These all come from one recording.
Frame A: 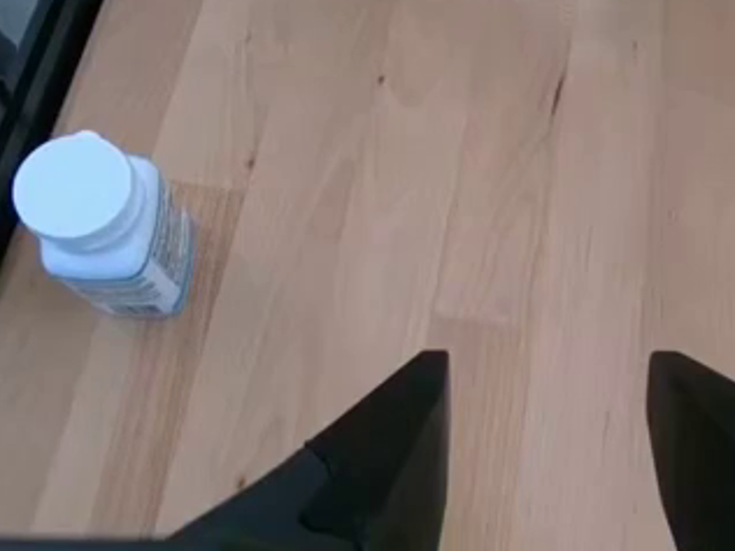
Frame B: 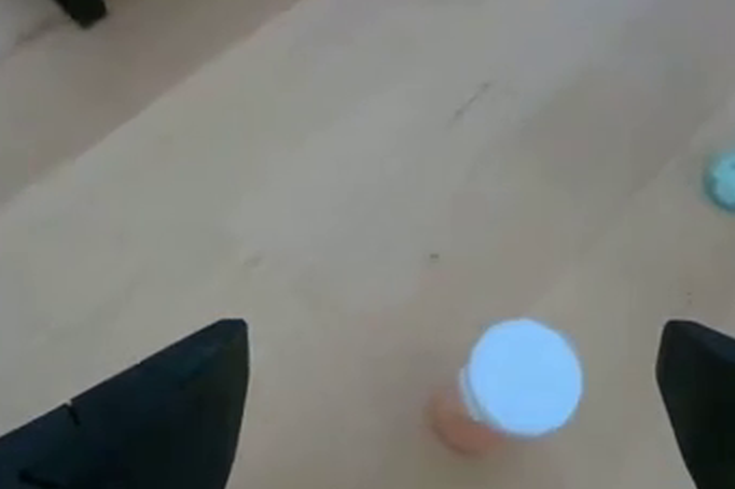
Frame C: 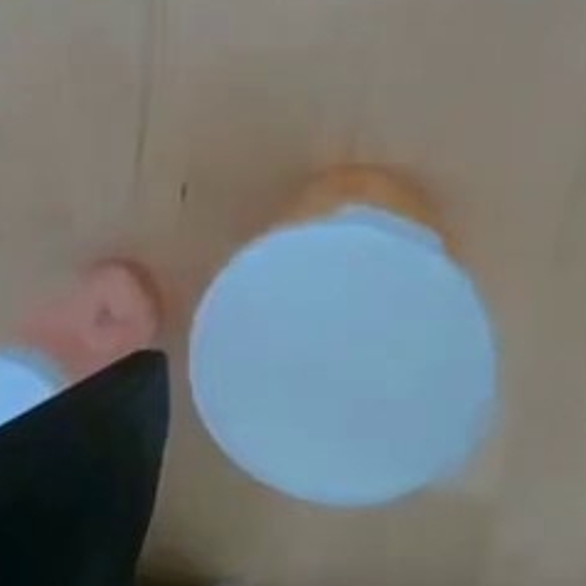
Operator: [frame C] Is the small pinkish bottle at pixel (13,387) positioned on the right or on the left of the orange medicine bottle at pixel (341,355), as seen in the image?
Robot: left
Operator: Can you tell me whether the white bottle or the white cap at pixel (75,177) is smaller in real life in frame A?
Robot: white cap
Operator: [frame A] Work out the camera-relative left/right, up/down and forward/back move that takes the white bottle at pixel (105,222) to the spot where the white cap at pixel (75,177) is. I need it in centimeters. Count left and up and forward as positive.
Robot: 1.2, 1.5, 0.3
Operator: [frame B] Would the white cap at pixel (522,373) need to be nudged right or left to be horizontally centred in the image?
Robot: left
